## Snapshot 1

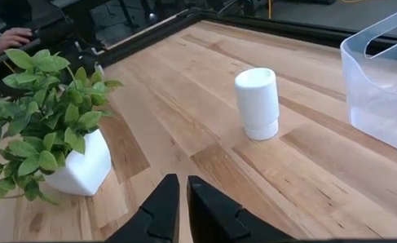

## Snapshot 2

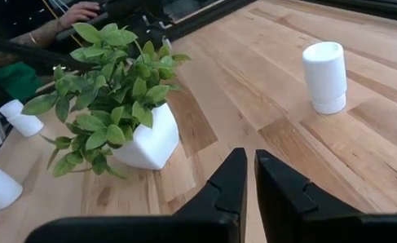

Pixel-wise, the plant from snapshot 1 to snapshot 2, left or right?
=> right
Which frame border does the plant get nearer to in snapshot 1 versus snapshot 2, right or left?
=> left
